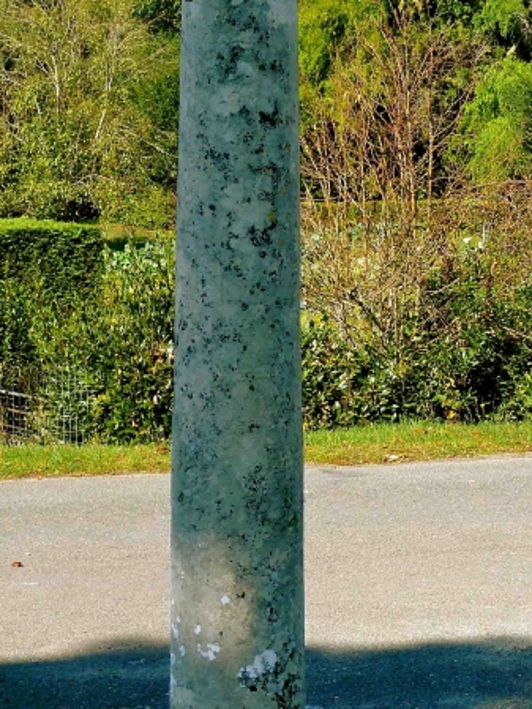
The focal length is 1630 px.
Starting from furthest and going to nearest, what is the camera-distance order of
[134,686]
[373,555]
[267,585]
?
1. [373,555]
2. [134,686]
3. [267,585]

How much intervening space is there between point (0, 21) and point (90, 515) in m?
35.1

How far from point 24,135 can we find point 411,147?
75.9 feet

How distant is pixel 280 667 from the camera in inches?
150

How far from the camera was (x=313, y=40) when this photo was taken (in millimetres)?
38024

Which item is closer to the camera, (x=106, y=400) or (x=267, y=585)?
(x=267, y=585)

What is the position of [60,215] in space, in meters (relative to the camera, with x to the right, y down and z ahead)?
(-4.71, -3.18, 37.27)

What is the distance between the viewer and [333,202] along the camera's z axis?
15.7 m

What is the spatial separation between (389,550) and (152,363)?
4.96m

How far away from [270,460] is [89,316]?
1166 cm

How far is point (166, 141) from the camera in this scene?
37.3 metres

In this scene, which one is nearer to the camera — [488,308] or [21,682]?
[21,682]

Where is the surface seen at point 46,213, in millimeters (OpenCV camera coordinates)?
(-4966, -3175, 36739)

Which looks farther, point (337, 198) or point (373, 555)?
point (337, 198)

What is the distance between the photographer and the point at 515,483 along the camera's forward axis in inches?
464

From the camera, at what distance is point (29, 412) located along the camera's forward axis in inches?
588

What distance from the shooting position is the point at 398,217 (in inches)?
601

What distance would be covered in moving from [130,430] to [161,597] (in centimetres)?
588

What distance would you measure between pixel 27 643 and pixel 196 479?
13.8 feet

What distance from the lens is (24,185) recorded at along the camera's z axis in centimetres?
3696

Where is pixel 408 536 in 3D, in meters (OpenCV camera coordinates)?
(0.87, 1.10, 10.11)

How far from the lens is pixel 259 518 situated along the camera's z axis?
378 centimetres

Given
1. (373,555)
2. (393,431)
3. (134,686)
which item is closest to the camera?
(134,686)
